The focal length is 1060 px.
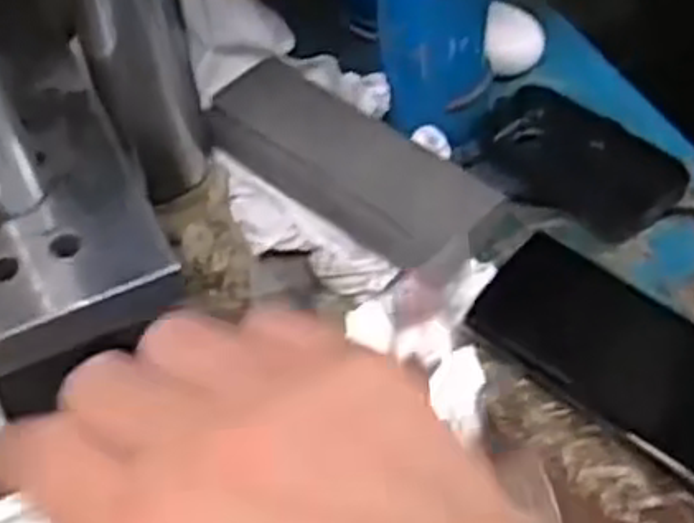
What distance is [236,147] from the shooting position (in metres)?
0.546

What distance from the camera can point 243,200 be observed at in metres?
0.538

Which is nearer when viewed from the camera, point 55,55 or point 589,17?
point 55,55

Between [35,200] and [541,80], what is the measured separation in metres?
0.324

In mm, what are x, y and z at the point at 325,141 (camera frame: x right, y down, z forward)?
(-11, -60, 530)

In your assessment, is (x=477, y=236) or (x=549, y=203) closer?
(x=477, y=236)

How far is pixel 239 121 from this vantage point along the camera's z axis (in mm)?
538

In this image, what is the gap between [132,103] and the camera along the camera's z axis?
0.496m

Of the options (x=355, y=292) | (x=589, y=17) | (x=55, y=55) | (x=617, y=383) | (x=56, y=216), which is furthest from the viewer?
(x=589, y=17)

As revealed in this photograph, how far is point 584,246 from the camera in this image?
55.2cm

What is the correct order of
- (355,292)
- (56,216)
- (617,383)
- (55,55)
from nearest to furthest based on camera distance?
(56,216)
(55,55)
(355,292)
(617,383)

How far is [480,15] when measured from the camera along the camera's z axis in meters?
0.537

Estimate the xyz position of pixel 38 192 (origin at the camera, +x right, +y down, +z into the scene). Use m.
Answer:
(-0.122, -0.028, 0.419)

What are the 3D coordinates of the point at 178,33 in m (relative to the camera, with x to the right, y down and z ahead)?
(-0.076, -0.103, 0.481)

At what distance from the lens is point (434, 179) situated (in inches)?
20.07

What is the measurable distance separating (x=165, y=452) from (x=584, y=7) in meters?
1.649

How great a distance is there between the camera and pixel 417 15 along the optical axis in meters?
0.517

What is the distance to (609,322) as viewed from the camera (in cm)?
76.3

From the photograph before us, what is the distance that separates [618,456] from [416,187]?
15.4 cm

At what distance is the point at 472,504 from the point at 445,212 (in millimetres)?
273

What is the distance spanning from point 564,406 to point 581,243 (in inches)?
3.96

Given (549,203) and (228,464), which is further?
(549,203)

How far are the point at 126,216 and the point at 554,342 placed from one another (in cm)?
43.2
